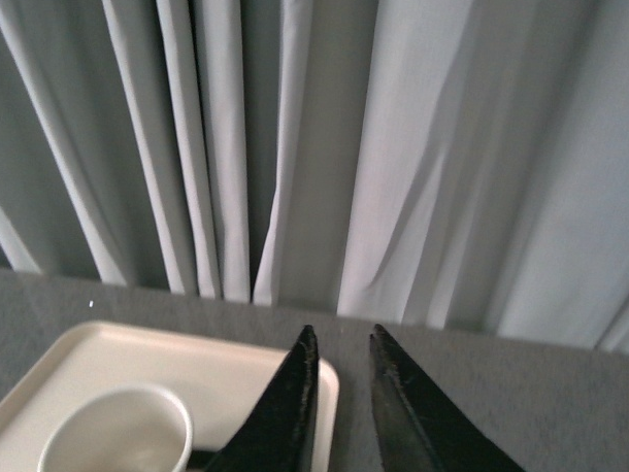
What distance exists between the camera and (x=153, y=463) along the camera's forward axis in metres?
0.34

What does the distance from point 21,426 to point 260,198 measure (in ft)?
1.01

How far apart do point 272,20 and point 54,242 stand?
42.0 centimetres

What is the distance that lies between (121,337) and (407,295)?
1.065 feet

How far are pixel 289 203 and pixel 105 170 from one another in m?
0.22

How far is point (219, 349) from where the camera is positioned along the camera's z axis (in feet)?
1.45

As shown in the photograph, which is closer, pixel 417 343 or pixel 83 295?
pixel 417 343

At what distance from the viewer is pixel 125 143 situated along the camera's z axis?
0.45 metres

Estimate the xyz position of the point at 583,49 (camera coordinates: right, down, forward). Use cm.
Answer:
(20.7, -14.3, 31.9)

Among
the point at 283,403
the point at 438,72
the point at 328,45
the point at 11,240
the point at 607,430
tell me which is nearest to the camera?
the point at 283,403

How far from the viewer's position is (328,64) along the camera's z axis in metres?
0.35

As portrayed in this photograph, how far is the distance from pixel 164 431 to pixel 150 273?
10.73 inches

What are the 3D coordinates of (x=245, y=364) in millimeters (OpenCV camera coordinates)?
(-73, 136, 430)

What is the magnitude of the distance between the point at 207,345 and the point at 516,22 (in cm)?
40.7

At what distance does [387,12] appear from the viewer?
12.14 inches

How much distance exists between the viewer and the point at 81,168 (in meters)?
0.44

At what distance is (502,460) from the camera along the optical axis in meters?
0.06

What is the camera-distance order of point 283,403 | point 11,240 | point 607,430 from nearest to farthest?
point 283,403 < point 607,430 < point 11,240

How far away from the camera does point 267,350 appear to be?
433 mm

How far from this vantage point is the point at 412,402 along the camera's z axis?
71 millimetres

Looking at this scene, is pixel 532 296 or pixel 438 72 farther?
pixel 532 296

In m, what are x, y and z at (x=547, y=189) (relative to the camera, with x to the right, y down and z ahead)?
(0.212, -0.043, 0.375)
